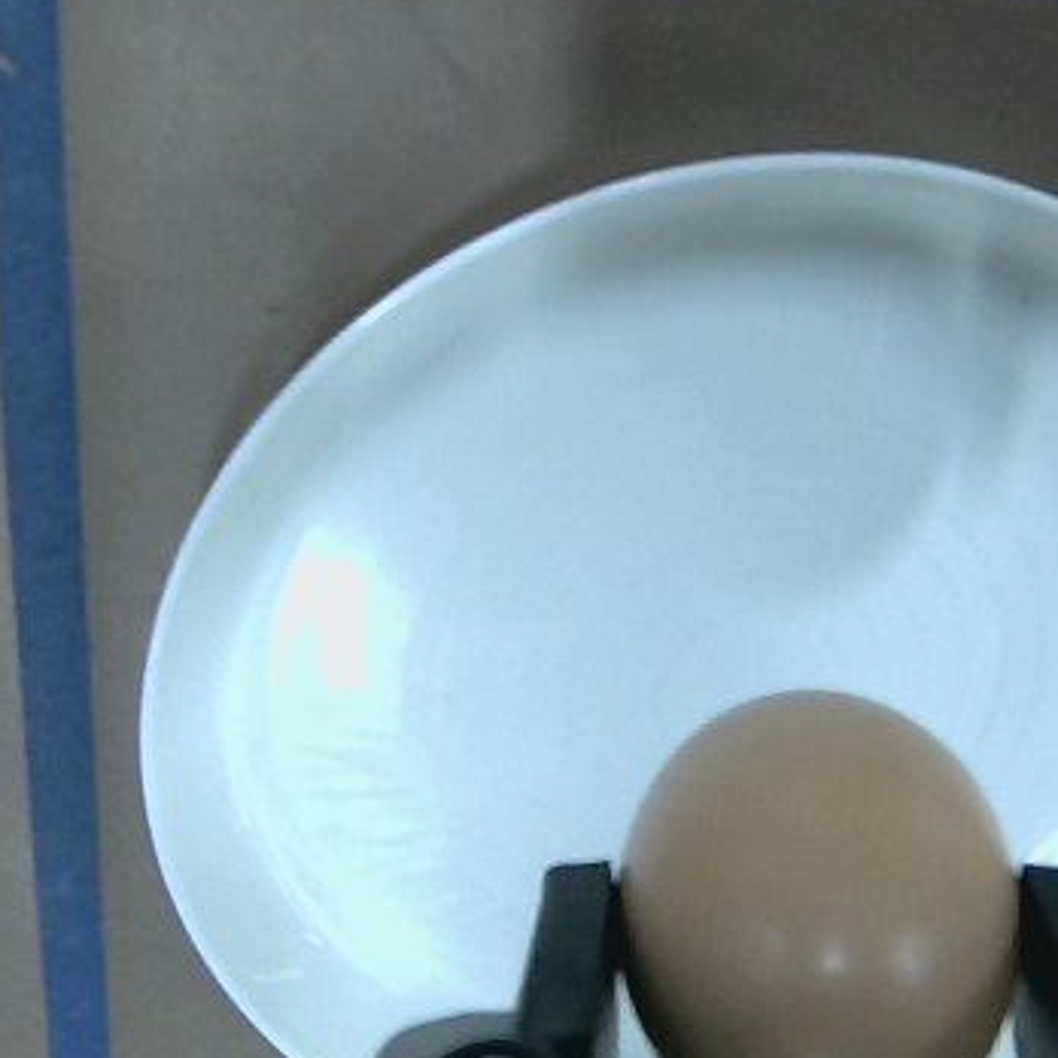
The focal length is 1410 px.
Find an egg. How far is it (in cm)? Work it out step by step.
Pixel: (819, 913)
Endpoints: (624, 924), (1016, 924)
Span in the image = 1016 - 624 = 392 px
Real span ≈ 3.8 cm
Depth = focal length · real span / span in the image = 1410 · 3.8 / 392 = 13.7 cm
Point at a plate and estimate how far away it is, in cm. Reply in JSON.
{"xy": [700, 460], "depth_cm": 21.2}
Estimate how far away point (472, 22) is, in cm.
18.6
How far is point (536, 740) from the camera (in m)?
0.227
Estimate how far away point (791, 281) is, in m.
0.201
